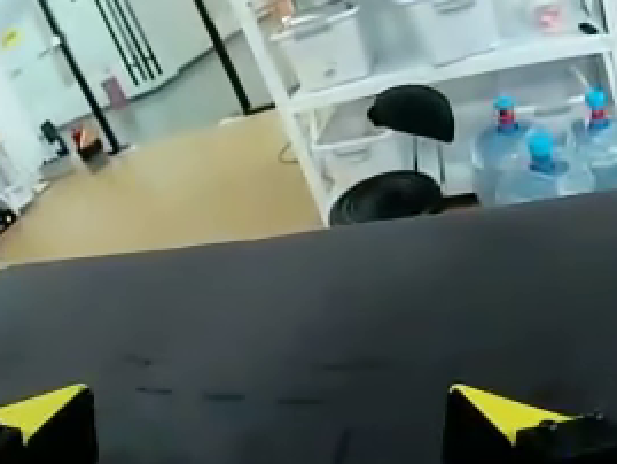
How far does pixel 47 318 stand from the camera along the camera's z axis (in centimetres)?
56.5

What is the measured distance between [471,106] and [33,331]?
1.545 meters

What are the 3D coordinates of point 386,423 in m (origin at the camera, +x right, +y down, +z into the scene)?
(0.050, 0.122, 0.290)

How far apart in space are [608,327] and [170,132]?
411.8cm

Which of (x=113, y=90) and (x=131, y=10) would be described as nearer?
(x=131, y=10)

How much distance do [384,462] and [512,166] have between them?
104.1 centimetres

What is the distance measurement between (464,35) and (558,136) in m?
0.410

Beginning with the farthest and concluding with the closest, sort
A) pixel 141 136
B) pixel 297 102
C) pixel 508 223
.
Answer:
pixel 141 136 → pixel 297 102 → pixel 508 223

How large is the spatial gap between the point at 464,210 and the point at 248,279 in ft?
0.729

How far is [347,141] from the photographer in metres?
1.607

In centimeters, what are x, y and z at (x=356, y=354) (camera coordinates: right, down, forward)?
(3.6, 9.1, 35.0)

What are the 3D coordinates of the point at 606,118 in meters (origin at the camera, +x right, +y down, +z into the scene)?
(0.822, -0.305, 1.125)

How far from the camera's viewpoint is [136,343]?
1.488 ft

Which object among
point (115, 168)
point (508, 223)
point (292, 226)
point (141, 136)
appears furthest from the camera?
point (141, 136)

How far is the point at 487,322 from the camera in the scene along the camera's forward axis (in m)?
0.329

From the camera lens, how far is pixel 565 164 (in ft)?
3.403

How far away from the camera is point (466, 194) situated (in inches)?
59.70

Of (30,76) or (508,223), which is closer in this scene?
(508,223)

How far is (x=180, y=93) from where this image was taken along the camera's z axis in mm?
3787

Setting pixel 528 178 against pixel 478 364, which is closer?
pixel 478 364

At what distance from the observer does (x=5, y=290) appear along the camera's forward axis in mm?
698

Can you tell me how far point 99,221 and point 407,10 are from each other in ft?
8.138

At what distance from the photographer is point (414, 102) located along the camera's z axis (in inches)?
46.82
